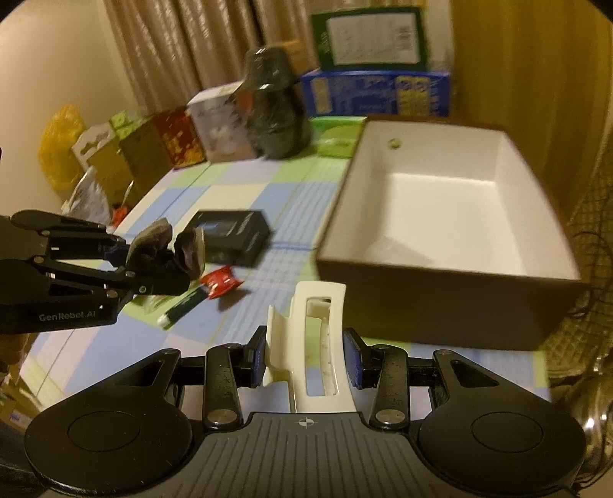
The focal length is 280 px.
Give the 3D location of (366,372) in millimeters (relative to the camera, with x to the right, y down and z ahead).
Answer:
(21, 37, 94)

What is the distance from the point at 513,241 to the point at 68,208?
151.6 cm

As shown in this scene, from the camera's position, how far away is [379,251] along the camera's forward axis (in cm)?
37.7

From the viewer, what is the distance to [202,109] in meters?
0.571

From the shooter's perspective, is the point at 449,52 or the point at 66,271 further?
the point at 449,52

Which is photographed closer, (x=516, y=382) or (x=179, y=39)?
(x=516, y=382)

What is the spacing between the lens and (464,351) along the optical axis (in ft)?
0.848

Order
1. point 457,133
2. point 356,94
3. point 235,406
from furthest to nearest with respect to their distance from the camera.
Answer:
point 356,94
point 457,133
point 235,406

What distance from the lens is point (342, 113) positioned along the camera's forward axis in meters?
0.504

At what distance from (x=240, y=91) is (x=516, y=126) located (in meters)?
0.697

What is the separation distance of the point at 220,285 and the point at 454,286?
276 millimetres

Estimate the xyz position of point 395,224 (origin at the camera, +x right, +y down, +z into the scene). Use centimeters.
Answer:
(13.4, -6.1, 41.0)

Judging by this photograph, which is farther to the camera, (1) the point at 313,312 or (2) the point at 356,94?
(2) the point at 356,94

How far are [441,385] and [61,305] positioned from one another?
16.3 cm

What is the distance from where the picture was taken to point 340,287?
6.28 inches

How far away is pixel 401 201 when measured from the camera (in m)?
0.444

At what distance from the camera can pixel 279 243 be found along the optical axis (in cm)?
43.4

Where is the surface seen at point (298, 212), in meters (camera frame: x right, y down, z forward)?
(-0.010, -0.090, 0.480)

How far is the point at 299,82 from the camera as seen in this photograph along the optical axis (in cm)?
52.0

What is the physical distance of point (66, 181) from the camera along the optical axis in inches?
46.53

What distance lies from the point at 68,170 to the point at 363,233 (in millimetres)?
1681

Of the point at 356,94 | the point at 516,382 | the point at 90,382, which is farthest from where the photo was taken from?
the point at 356,94
